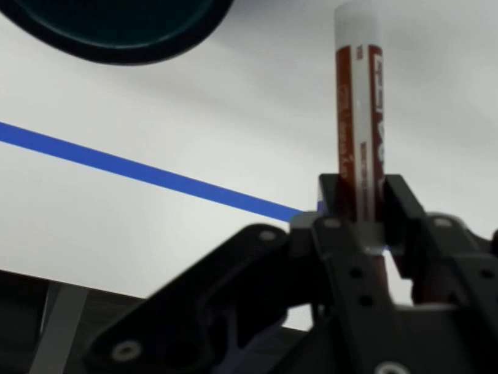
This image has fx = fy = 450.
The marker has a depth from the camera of 0.16 m.
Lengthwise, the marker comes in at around 0.08 m.
